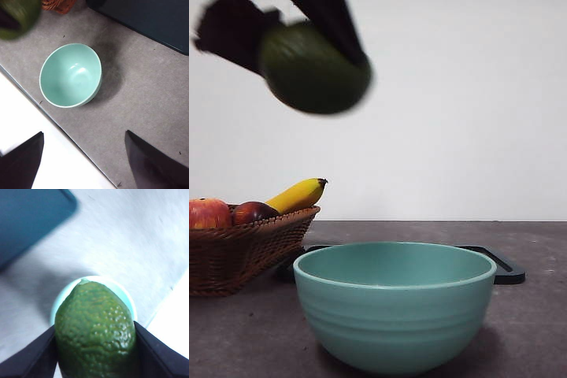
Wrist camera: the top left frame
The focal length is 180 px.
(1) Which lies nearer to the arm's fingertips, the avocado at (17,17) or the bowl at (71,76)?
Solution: The avocado
